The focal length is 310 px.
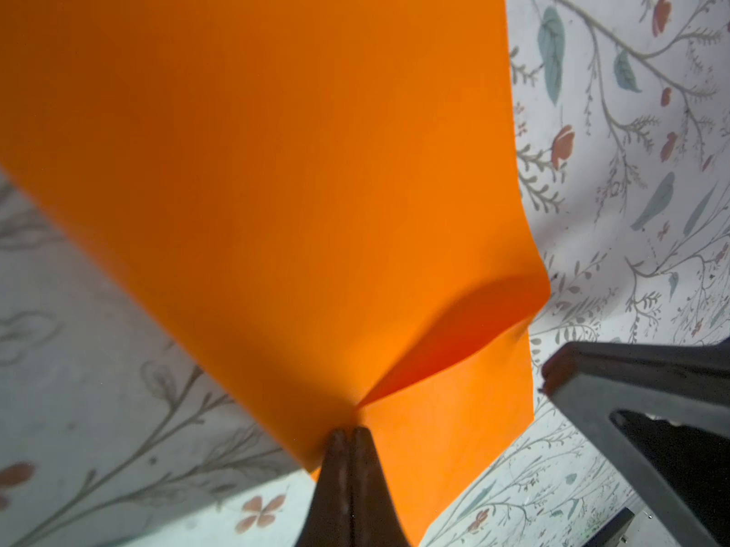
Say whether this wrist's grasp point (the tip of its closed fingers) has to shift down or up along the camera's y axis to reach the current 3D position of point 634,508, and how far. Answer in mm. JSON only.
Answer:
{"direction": "down", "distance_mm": 242}

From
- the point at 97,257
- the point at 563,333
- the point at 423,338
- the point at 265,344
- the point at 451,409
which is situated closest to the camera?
the point at 97,257

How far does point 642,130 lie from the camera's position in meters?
0.12

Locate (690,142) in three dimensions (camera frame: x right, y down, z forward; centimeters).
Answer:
(15.0, -5.7, 14.8)

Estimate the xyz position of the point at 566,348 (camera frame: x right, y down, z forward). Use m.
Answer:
(0.059, 0.021, 0.093)

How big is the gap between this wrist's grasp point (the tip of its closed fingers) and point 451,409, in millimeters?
45

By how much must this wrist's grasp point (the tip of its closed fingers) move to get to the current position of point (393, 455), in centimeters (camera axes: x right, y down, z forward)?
(1.5, 1.1, 1.6)

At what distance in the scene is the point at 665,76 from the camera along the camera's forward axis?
0.390 ft

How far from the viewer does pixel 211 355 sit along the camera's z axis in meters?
0.07

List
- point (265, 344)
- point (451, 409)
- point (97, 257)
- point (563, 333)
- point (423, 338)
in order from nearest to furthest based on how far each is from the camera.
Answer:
point (97, 257) → point (265, 344) → point (423, 338) → point (451, 409) → point (563, 333)

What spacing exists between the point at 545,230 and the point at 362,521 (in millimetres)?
105

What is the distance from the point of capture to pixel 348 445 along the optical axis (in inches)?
3.31

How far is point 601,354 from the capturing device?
8.9 cm

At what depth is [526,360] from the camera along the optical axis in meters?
0.14

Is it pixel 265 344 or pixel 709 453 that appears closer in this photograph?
pixel 265 344

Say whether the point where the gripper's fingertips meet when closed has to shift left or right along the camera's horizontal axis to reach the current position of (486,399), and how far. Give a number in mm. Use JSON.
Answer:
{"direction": "right", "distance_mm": 55}

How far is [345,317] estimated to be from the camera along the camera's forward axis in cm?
8.0

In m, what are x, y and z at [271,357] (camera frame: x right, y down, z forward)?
(-0.023, 0.019, 0.073)

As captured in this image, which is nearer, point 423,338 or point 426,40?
point 426,40

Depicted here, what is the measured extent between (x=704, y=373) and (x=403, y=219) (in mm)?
88

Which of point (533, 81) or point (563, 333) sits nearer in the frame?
point (533, 81)

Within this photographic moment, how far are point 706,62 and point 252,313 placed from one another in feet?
0.64

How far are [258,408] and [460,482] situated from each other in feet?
0.39

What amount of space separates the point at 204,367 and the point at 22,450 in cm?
3.3

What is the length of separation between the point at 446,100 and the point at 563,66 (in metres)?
0.04

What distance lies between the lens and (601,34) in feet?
0.31

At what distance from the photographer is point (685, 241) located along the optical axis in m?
0.19
